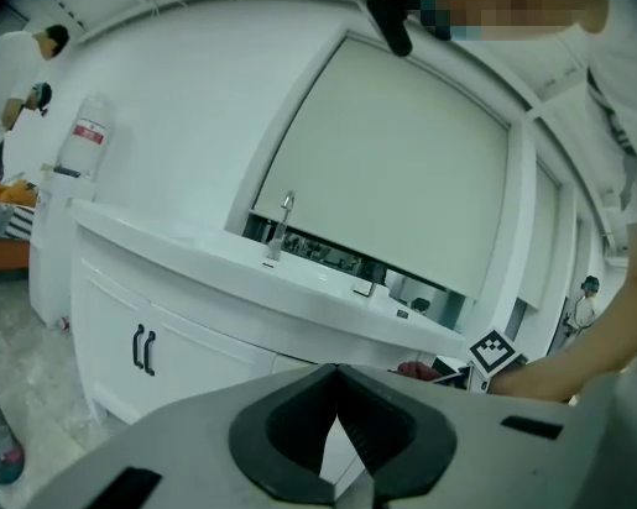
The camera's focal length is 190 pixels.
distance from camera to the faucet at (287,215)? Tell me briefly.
69.6 cm.
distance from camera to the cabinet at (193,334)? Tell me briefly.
31.1 cm.
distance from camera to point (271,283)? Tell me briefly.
28.3 cm.
